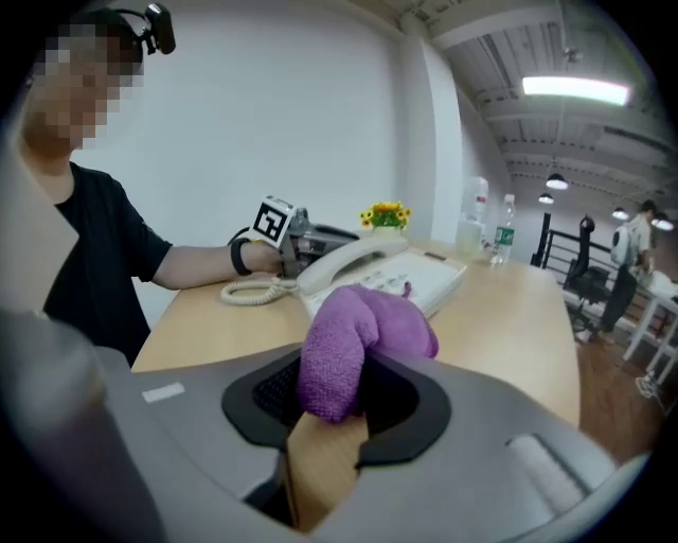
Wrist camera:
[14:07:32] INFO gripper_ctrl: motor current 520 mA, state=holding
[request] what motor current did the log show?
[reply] 520 mA
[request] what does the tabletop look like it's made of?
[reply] light wood
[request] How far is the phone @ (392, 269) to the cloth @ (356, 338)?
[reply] 6.7 inches
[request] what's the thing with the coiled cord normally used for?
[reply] it's used for making and answering calls.
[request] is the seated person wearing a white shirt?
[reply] no, it's black
